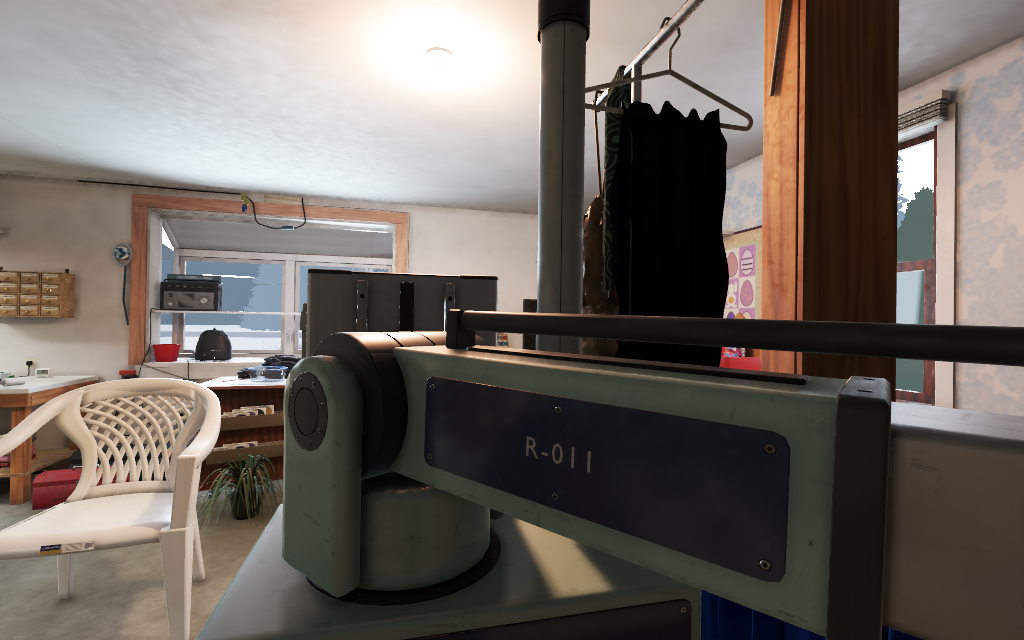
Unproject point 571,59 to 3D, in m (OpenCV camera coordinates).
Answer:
(0.065, -0.286, 0.511)

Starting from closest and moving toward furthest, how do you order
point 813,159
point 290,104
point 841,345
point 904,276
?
point 841,345 → point 813,159 → point 290,104 → point 904,276

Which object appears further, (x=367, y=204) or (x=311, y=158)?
(x=367, y=204)

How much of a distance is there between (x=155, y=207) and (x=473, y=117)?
9.801 feet

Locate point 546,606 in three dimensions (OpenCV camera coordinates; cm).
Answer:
(2.4, 20.1, 32.6)

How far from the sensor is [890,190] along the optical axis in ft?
3.492

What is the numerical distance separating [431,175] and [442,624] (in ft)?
11.082

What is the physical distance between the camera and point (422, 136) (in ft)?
8.805

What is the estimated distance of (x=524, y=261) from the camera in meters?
4.534

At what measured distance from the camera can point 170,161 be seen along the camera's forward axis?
10.423 feet

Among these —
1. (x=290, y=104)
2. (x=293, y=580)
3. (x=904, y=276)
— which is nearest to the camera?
(x=293, y=580)

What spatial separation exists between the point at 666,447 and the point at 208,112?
117.08 inches

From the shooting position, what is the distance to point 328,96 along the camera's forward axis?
2222 millimetres

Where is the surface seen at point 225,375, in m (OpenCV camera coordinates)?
(-2.385, 0.462, 3.870)

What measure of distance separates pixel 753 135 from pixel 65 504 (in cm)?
371.1

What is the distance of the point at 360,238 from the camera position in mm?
4448

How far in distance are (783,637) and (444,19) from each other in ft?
6.233

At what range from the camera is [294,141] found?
109.76 inches

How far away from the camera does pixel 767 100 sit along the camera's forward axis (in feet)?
3.630

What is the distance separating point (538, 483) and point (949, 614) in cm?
16.7

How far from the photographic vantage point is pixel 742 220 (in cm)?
303.6

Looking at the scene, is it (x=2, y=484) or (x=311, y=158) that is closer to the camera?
(x=311, y=158)

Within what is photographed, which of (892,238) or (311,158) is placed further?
(311,158)
